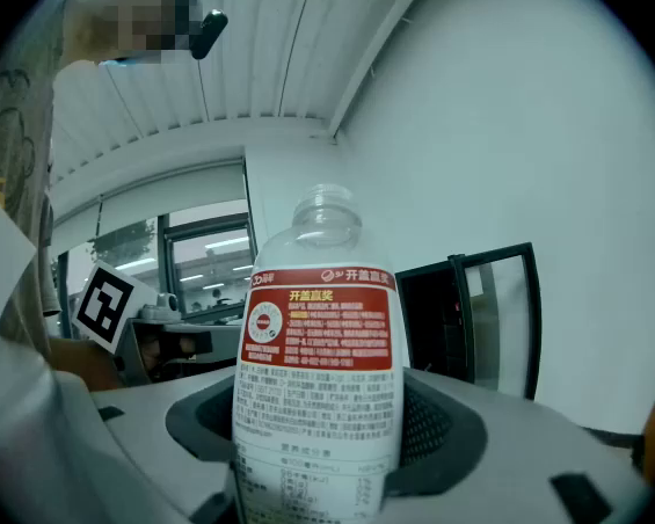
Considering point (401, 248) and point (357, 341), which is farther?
point (401, 248)

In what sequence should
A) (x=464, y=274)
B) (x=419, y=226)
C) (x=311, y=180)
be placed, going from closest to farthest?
(x=464, y=274) → (x=419, y=226) → (x=311, y=180)

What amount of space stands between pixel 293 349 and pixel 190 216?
1.876 meters

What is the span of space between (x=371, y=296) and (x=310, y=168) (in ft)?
5.783

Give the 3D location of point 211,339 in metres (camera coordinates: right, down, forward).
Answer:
(-0.100, 0.065, 0.125)

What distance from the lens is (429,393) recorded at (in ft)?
0.194

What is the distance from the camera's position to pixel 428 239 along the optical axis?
42.50 inches

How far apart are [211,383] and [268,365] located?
0.030 m

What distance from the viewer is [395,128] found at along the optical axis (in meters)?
1.119

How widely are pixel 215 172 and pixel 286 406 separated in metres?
2.000

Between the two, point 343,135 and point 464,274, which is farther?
point 343,135

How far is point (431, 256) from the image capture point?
1077 millimetres

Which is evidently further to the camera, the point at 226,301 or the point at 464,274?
the point at 226,301

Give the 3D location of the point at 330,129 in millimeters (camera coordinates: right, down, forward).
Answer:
(46, -1446, 1674)

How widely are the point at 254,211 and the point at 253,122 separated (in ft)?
3.293

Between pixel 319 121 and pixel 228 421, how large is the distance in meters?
2.298

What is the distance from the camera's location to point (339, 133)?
67.50 inches

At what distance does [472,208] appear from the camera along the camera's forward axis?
0.782 m

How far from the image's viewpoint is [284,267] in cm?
8.3

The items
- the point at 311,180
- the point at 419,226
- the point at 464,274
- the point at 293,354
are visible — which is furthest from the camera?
the point at 311,180

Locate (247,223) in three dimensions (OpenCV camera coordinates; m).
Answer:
(-0.725, -0.362, 1.499)

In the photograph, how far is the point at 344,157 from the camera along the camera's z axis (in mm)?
1689

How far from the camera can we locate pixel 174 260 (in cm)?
129.4
